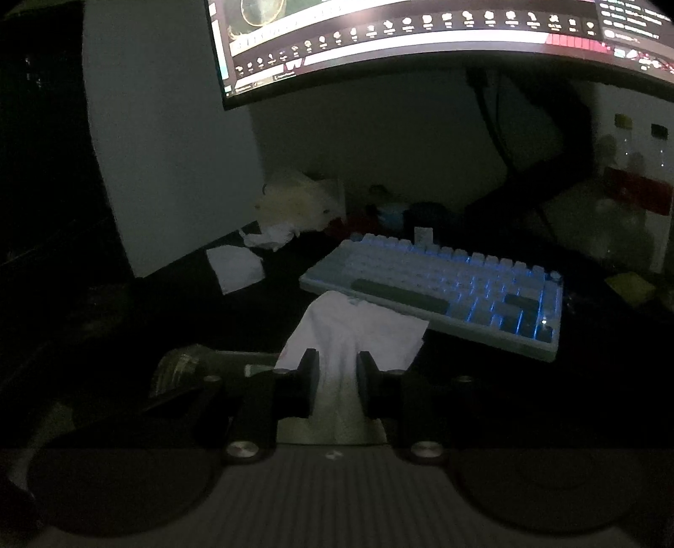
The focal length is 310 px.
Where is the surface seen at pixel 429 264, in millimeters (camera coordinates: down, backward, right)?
(-12, -371, 112)

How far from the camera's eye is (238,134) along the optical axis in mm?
705

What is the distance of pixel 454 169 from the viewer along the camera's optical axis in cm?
48.4

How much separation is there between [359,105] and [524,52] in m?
0.39

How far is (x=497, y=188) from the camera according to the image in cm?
44.7

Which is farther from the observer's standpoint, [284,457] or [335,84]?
[335,84]

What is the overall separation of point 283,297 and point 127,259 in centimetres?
100.1

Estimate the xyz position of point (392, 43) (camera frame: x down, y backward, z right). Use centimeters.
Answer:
(-21.7, -23.4, 5.2)

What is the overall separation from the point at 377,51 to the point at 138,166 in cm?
99.6

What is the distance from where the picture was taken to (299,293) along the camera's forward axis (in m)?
0.40

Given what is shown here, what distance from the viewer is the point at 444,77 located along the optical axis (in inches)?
16.31

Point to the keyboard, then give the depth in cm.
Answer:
(443, 290), 32.8 cm

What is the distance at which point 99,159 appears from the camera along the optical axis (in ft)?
2.74

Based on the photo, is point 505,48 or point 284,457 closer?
point 284,457

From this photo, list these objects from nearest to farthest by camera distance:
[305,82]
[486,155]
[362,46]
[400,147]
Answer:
[362,46] → [305,82] → [486,155] → [400,147]

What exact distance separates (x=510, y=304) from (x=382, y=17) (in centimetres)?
31.4

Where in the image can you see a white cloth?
(358, 332)

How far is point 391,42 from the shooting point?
234mm

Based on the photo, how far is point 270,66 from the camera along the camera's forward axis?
0.31 metres
